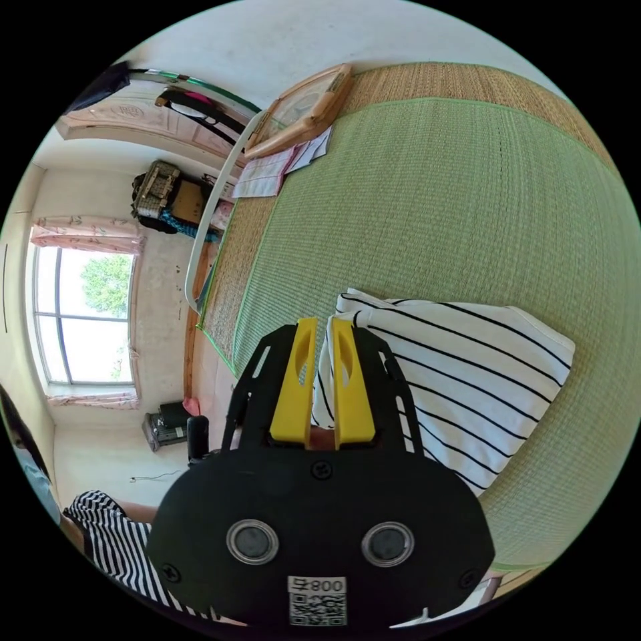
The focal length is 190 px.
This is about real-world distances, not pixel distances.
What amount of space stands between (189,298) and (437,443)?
83.1 cm

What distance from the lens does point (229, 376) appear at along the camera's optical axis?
181.4 cm

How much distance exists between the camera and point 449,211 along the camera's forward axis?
7.18 inches

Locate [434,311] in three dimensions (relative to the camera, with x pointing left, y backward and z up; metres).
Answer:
(-0.123, -0.187, 0.015)

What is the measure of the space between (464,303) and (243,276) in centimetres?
49.9

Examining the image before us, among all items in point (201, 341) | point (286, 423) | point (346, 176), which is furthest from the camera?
point (201, 341)

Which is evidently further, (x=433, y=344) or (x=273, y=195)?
(x=273, y=195)

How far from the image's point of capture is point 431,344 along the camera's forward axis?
0.617 feet

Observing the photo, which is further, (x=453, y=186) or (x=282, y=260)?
(x=282, y=260)

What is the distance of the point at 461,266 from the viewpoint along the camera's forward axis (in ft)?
0.591

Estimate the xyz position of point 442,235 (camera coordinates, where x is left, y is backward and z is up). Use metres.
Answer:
(-0.149, -0.192, 0.113)

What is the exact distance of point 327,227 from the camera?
0.306 meters

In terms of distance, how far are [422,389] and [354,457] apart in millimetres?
182

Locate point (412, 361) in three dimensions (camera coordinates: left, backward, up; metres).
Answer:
(-0.102, -0.200, -0.042)

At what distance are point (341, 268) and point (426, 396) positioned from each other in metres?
0.217

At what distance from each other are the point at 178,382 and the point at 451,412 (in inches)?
149.35

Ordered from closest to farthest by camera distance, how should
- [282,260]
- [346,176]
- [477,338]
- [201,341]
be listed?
[477,338], [346,176], [282,260], [201,341]

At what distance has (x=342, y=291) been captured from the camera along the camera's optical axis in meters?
0.284

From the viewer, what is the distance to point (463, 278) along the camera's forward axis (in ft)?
0.586

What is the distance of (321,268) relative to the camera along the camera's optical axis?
311 mm

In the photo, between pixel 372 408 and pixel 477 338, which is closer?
pixel 372 408

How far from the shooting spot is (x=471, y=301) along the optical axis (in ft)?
0.568

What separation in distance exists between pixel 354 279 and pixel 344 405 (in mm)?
229
